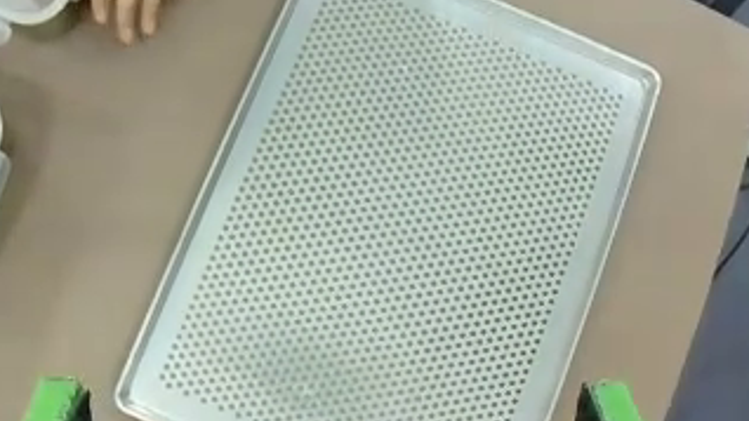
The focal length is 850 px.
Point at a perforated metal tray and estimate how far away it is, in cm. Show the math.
Location: (366, 318)
Edges: (214, 167), (583, 322)
Size in the image = √((583 - 214)² + (322 - 167)²) = 400 px
Physical size ≈ 30.8 cm
Distance = focal length × physical size / size in the image = 850 × 30.8 / 400 = 65.5 cm
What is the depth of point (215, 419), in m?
0.609
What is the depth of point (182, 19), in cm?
66.7
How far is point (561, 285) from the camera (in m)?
0.640
